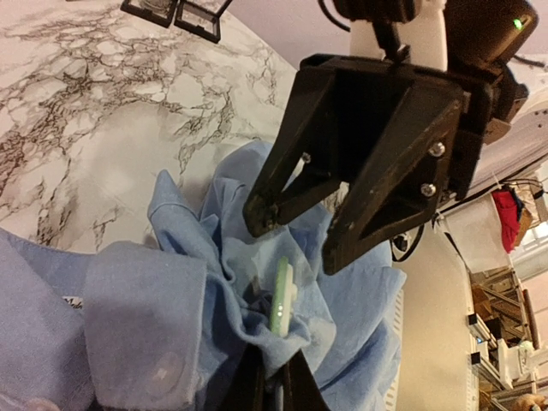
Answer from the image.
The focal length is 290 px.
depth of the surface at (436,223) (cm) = 68
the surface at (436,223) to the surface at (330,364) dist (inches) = 24
